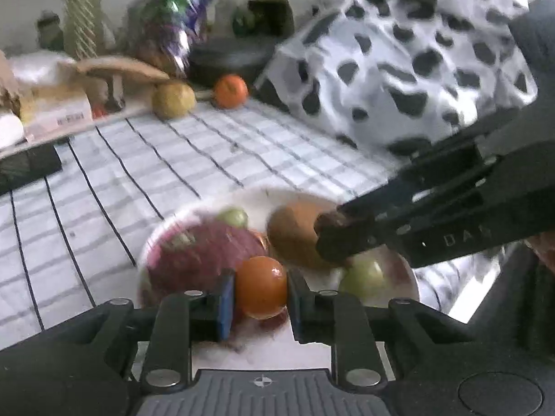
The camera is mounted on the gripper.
The yellow-green fruit at (174, 98) is roughly 6.2 cm across.
Side to side, the width of the orange at (230, 90) is about 5.3 cm.
